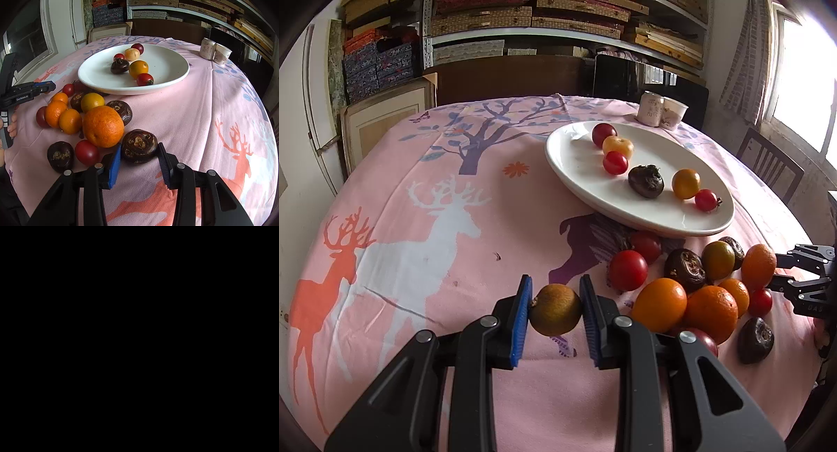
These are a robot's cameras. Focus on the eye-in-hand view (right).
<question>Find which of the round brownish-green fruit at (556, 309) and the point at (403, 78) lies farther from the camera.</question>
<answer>The farther one is the point at (403, 78).</answer>
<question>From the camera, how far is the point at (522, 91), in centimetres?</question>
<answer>I'd estimate 99 centimetres.</answer>
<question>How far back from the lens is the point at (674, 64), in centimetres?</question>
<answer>100 centimetres, roughly.</answer>
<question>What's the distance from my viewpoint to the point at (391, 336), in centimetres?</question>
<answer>It's 10 centimetres away.</answer>
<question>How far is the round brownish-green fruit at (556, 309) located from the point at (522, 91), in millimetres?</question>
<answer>Close to 1210 millimetres.</answer>
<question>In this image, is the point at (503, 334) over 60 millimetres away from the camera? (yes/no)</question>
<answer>yes</answer>
